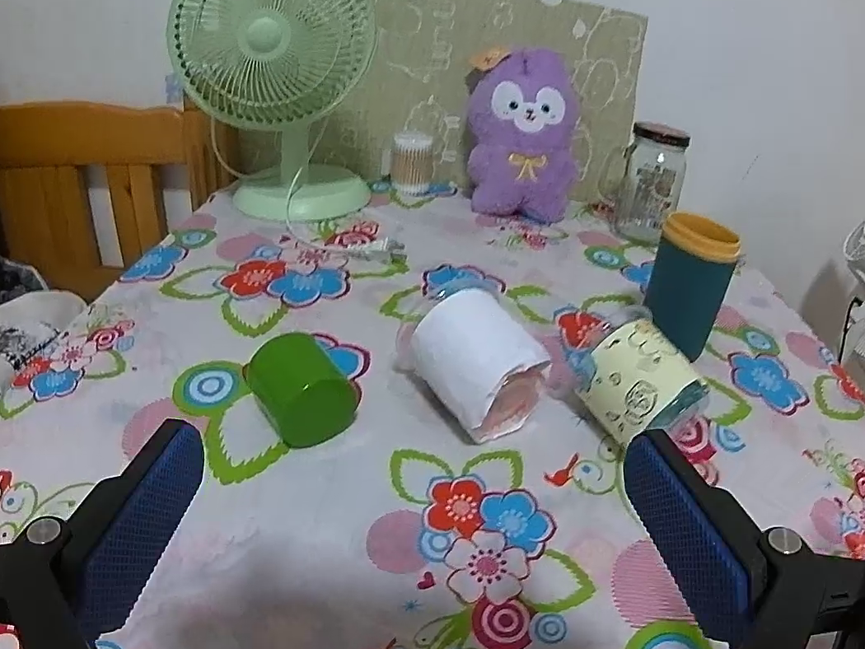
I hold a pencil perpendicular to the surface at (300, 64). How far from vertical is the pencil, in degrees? 80 degrees.
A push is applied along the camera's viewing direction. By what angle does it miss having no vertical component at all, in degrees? 33 degrees.
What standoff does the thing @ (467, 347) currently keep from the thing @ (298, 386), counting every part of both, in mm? 40 mm.
